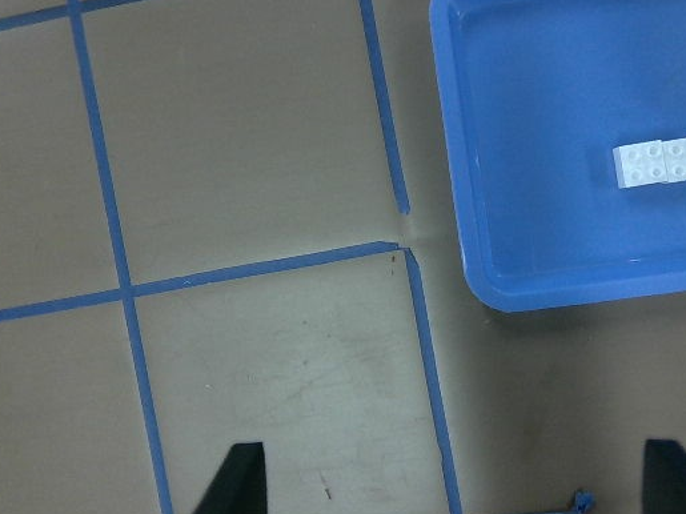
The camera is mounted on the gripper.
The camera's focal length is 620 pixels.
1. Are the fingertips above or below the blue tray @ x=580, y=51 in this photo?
below
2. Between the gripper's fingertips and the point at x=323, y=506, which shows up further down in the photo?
the point at x=323, y=506
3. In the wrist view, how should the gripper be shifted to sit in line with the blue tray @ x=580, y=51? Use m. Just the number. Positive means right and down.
(+0.123, -0.161)
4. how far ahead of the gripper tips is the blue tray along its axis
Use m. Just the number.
0.350
